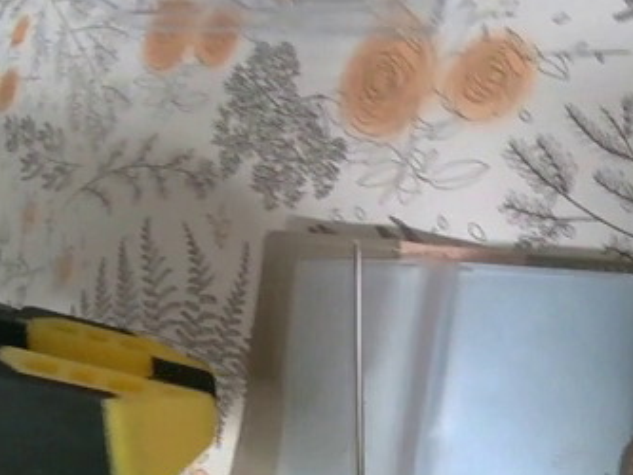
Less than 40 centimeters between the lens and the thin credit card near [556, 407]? yes
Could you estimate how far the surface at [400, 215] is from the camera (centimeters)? 24.2 centimeters
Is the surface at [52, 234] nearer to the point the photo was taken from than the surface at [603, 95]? no
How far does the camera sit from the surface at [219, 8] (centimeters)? 33.5 centimeters
